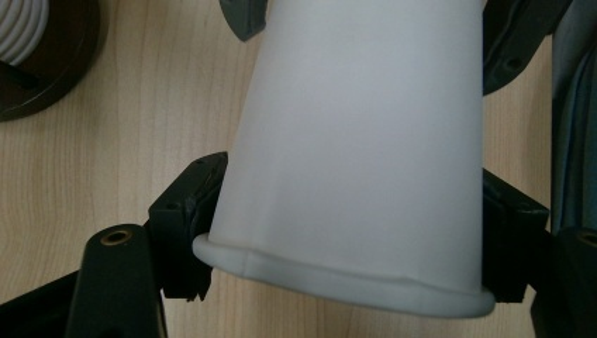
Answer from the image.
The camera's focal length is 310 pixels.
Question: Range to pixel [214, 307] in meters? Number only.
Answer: 0.156

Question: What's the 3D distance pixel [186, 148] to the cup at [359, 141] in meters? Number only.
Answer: 0.128

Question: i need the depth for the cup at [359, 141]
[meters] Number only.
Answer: 0.054

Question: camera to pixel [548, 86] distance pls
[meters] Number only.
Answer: 0.184

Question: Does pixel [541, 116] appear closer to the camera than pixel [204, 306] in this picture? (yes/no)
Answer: no

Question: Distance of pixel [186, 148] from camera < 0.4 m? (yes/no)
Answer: yes

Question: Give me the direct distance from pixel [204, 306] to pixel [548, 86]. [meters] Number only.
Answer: 0.235

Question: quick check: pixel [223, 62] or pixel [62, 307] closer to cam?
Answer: pixel [62, 307]

